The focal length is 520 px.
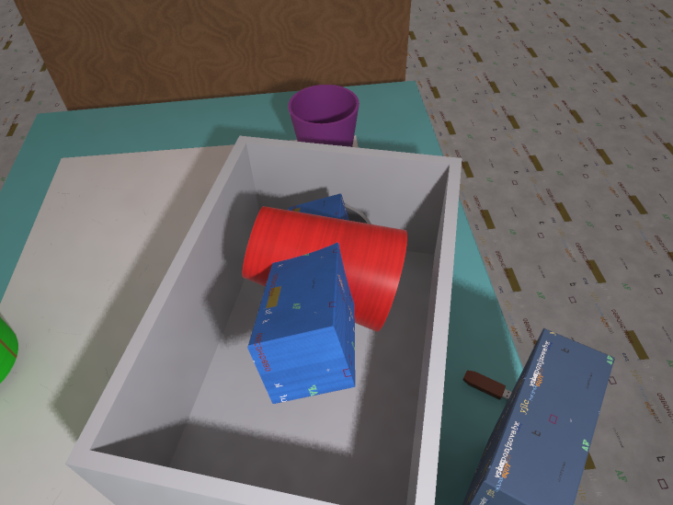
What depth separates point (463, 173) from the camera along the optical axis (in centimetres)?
184.8

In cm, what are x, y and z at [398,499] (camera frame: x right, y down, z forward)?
(4.5, 17.9, 37.8)

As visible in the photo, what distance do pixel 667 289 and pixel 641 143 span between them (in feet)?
2.255

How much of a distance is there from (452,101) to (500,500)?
81.61 inches

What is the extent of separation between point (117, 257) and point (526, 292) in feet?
4.065

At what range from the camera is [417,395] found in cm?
43.0

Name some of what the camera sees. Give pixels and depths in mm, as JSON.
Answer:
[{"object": "plug", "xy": [486, 384], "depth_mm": 434}, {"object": "cup", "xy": [359, 252], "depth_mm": 339}, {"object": "box", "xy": [540, 440], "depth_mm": 248}]

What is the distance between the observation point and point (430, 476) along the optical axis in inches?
10.85

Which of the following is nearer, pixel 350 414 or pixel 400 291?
pixel 350 414

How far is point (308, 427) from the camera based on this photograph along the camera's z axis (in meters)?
0.415

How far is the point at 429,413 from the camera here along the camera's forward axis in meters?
0.298

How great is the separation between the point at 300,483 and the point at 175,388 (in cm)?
11.7

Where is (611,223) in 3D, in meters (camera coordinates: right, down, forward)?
(0.876, -0.094, 1.670)

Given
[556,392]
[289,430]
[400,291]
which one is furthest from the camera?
[400,291]

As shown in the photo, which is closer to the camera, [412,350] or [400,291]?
[412,350]

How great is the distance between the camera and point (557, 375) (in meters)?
0.269

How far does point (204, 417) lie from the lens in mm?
423

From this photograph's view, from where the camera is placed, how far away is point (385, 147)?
652 millimetres
